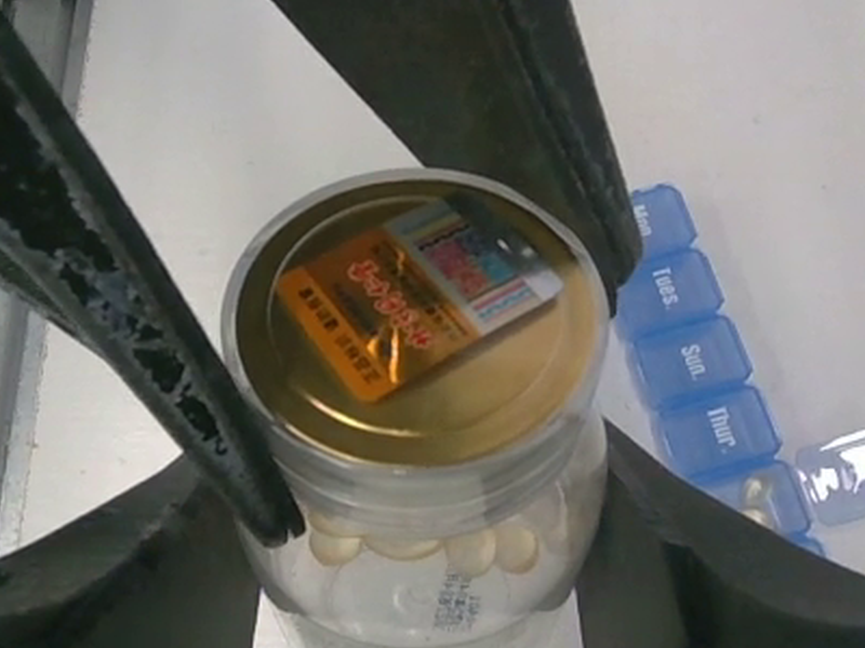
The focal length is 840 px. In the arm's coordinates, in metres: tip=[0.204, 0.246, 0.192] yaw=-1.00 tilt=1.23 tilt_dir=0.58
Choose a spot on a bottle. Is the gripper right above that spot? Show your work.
Bottle: at (416, 309)
Where the gripper would land: (421, 427)
Error right in the picture ~ 0.002 m
Error up in the picture ~ -0.004 m
Picture right, in the arm's axes = (cos(yaw), sin(yaw)) = (cos(-1.00), sin(-1.00)) = (0.540, -0.841)
Picture up, in the arm's axes = (-sin(yaw), cos(yaw)) = (0.841, 0.540)
Move = error right * picture right + error up * picture up = 0.002 * (0.540, -0.841) + (-0.004) * (0.841, 0.540) = (-0.002, -0.004) m
Goal = tip + move = (0.204, 0.246) + (-0.002, -0.004) = (0.202, 0.242) m
Length of the move = sqrt((-0.002)**2 + (-0.004)**2) = 0.004 m
Lined up (within 0.02 m)? 0.004 < 0.02, so yes
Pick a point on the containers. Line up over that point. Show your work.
Containers: at (697, 355)
Where the gripper would land: (421, 427)
Error right in the picture ~ 0.094 m
Error up in the picture ~ 0.062 m
Picture right, in the arm's axes = (cos(yaw), sin(yaw)) = (cos(-1.00), sin(-1.00)) = (0.540, -0.841)
Picture up, in the arm's axes = (-sin(yaw), cos(yaw)) = (0.841, 0.540)
Move = error right * picture right + error up * picture up = 0.094 * (0.540, -0.841) + 0.062 * (0.841, 0.540) = (0.103, -0.046) m
Goal = tip + move = (0.204, 0.246) + (0.103, -0.046) = (0.307, 0.200) m
Length of the move = sqrt(0.103**2 + (-0.046)**2) = 0.113 m
Lined up before moving (within 0.02 m)? 0.113 >= 0.02, so no
